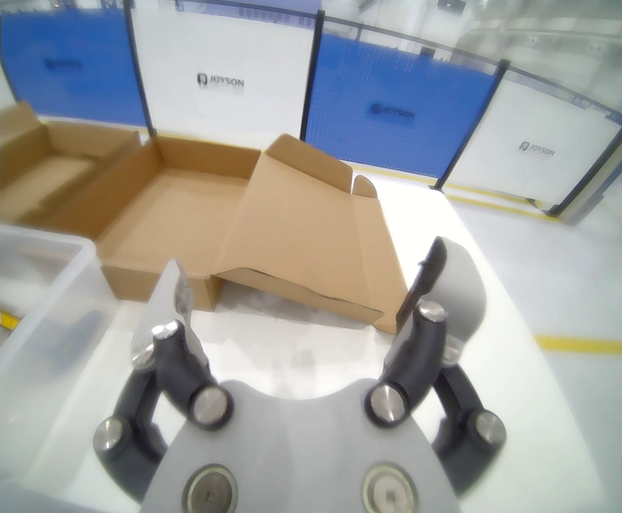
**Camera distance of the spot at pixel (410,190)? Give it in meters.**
0.58 m.

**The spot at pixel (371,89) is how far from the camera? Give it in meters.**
1.93 m.

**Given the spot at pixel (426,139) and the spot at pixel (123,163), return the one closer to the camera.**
The spot at pixel (123,163).

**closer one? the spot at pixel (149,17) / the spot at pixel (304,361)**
The spot at pixel (304,361).

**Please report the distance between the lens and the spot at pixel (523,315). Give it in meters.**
1.50 m.

